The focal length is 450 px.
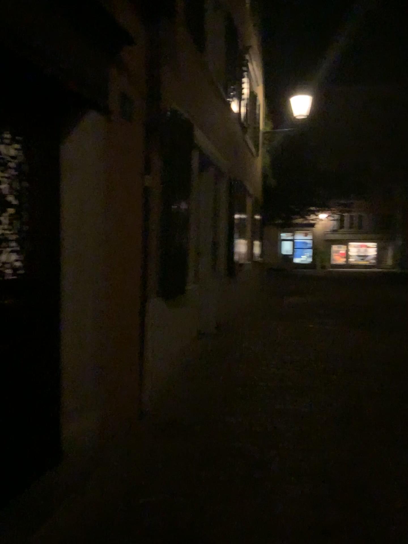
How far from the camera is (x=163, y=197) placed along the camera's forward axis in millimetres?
3471

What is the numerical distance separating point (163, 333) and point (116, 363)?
0.96m

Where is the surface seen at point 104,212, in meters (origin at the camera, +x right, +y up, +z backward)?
(-0.58, 0.31, -2.64)

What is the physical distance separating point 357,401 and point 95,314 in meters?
2.36

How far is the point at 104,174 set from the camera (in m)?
2.62

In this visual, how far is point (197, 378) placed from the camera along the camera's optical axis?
425 centimetres

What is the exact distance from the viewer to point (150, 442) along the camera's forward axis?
294cm

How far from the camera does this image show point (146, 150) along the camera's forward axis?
318 cm

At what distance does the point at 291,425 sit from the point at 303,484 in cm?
77

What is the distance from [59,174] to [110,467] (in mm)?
1673

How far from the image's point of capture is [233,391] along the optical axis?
395 centimetres

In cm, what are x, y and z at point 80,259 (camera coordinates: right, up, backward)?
(-70, 4, -259)

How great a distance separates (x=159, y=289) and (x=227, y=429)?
114 centimetres

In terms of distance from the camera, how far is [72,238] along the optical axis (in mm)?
2568

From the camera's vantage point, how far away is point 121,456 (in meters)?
2.71

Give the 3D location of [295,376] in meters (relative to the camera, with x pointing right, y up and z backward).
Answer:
(0.89, -1.06, -4.38)

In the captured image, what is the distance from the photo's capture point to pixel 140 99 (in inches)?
120
